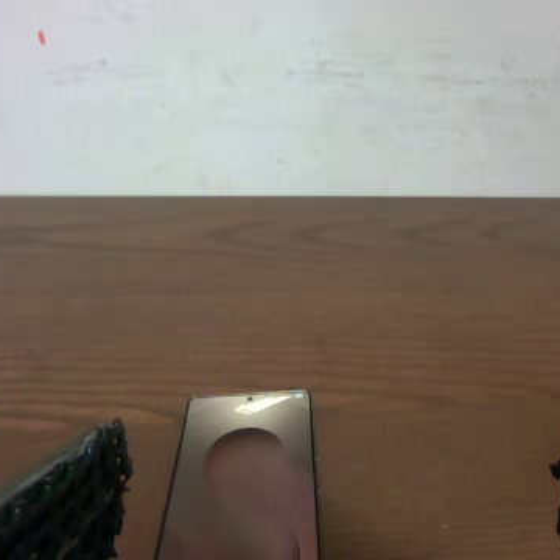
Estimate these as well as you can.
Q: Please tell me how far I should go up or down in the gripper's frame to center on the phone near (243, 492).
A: Moving 5.9 inches down aligns it.
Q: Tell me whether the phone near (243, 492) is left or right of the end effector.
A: Left, no doubt.
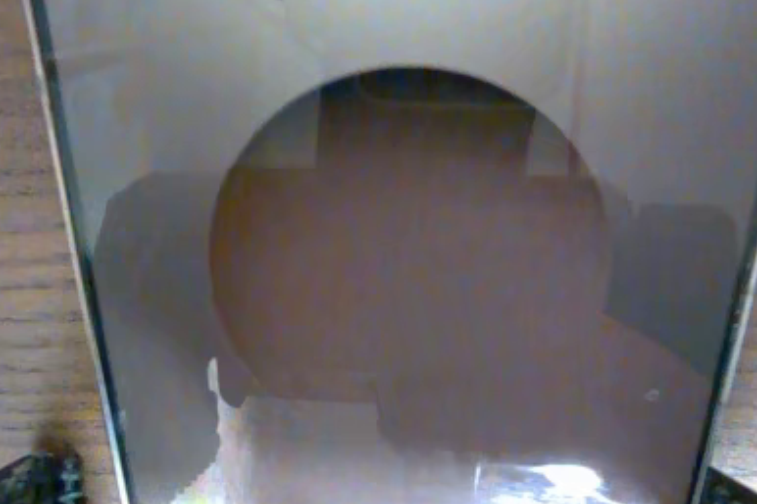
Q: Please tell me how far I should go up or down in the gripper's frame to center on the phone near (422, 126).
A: Moving 2.2 inches up aligns it.
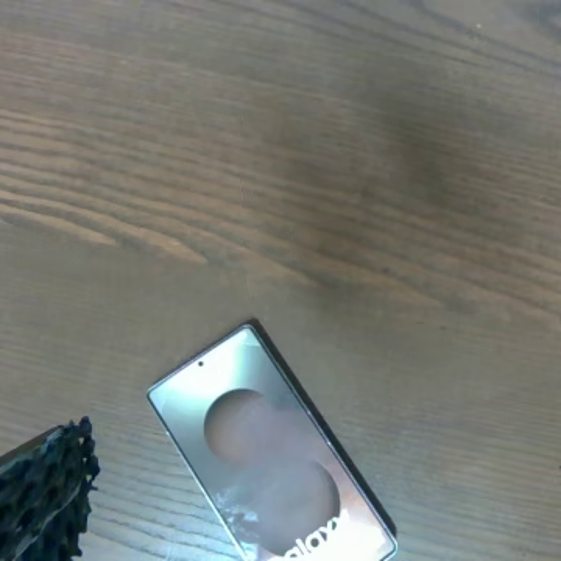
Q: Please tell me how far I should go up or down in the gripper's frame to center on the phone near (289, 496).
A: Moving 6.9 inches down aligns it.
